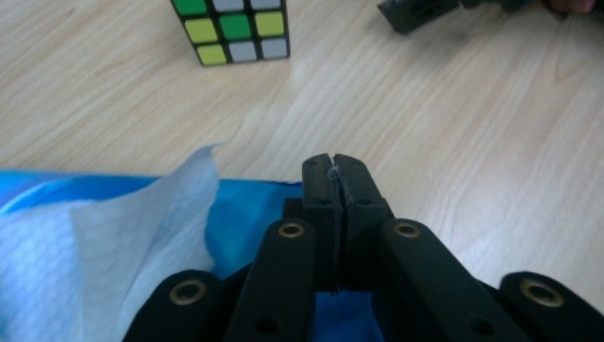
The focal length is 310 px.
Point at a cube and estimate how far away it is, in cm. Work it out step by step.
Position in the image: (232, 27)
Edges: (187, 32), (288, 32)
Size in the image = 288 − 187 = 101 px
True size ≈ 5.4 cm
Depth = focal length × true size / size in the image = 310 × 5.4 / 101 = 16.6 cm
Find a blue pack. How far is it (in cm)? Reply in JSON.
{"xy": [248, 214], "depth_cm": 15.5}
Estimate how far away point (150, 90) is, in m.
0.185
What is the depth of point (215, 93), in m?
0.183
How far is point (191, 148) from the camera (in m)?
0.170
